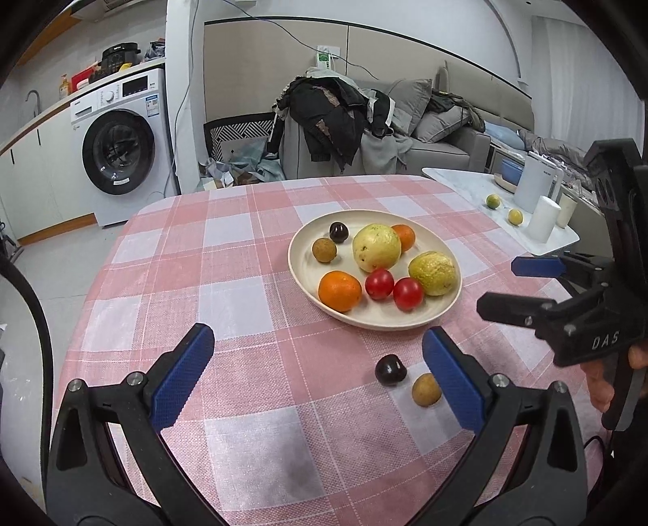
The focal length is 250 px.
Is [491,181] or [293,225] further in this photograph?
[491,181]

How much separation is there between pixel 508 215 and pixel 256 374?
79.6 cm

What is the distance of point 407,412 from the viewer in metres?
0.156

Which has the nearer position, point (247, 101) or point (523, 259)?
point (523, 259)

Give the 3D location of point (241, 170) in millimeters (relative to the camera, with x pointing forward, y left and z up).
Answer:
(1375, 454, 498)

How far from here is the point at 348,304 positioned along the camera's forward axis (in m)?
0.218

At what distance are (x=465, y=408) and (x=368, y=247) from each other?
0.193 metres

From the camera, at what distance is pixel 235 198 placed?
0.423m

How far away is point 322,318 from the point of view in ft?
0.757

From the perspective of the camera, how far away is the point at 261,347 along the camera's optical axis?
20.2 cm

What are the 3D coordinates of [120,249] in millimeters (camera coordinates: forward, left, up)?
(294, 301, 7)

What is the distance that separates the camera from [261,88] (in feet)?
4.674

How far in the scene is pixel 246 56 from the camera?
4.074 ft

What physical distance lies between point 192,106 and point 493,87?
2.739 m

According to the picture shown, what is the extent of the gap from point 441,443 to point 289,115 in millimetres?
1221

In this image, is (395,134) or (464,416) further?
(395,134)

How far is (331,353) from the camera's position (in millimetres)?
202

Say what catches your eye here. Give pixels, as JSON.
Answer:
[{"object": "kettle", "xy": [536, 187]}]
